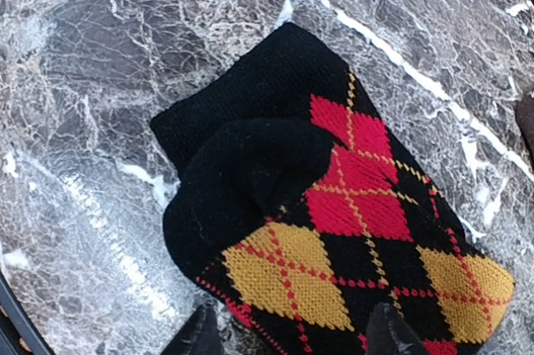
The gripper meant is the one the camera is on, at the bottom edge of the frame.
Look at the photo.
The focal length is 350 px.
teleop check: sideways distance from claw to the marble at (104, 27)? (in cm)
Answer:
For the marble at (104, 27): 8.7 cm to the left.
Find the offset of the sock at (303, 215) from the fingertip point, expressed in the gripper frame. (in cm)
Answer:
Travel 0.3 cm to the right, 2.6 cm up and 3.3 cm forward.
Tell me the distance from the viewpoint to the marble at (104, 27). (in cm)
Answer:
13.4 cm.
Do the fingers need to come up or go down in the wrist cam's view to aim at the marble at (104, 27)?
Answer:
Needs to go up.
